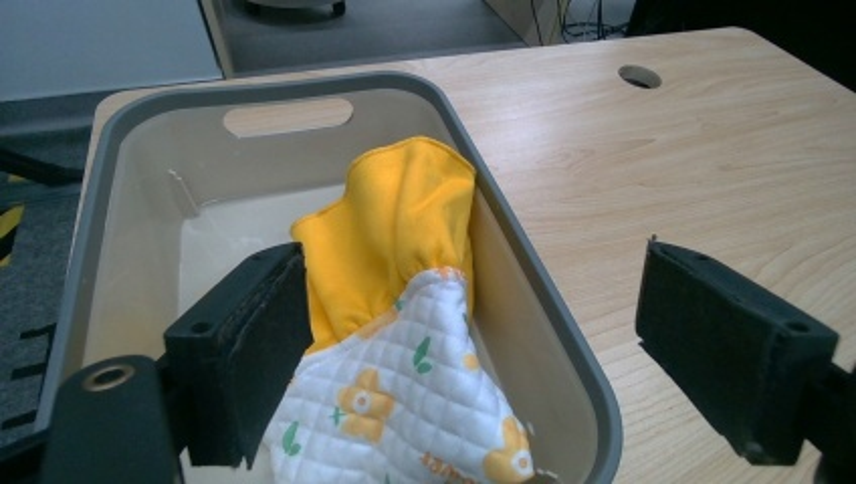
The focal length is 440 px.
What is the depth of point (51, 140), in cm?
115.2
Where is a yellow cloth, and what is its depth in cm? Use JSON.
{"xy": [388, 234], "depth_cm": 20.7}
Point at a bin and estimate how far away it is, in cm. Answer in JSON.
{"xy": [221, 162], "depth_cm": 29.6}
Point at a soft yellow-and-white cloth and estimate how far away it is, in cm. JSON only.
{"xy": [394, 416], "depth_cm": 18.5}
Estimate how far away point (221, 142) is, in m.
0.29
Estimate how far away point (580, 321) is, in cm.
28.7
